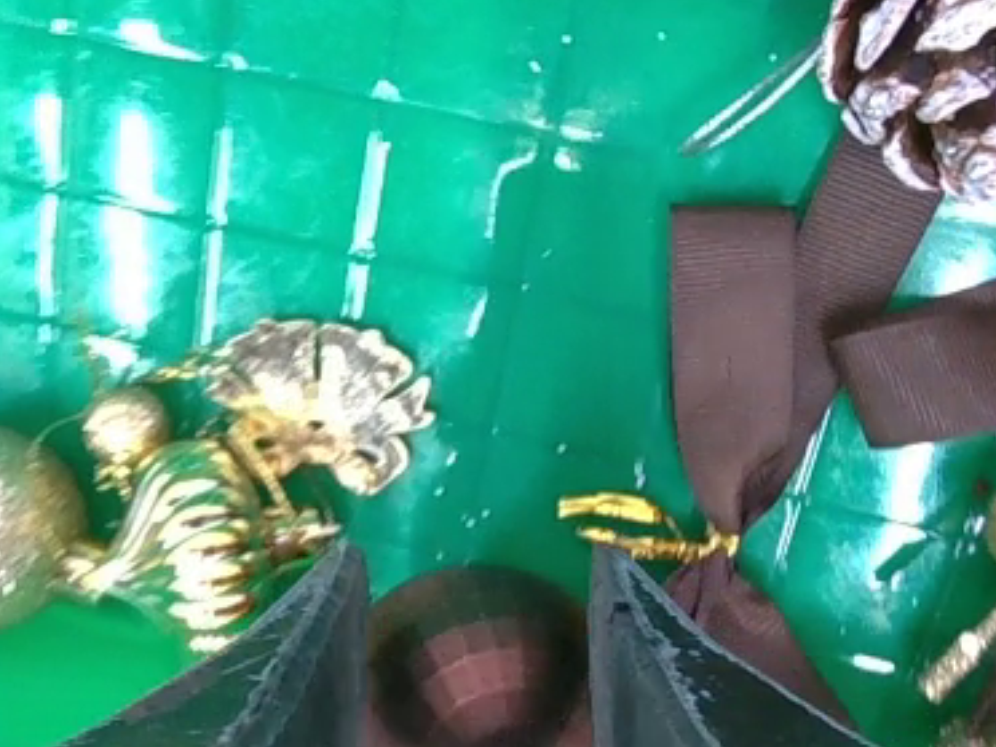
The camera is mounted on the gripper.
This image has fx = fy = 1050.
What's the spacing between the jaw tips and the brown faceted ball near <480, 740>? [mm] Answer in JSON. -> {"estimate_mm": 26}
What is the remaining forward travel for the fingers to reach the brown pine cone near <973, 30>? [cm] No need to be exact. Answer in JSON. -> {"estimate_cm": 3}
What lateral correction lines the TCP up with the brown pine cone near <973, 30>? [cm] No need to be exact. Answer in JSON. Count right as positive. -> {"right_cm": 6}
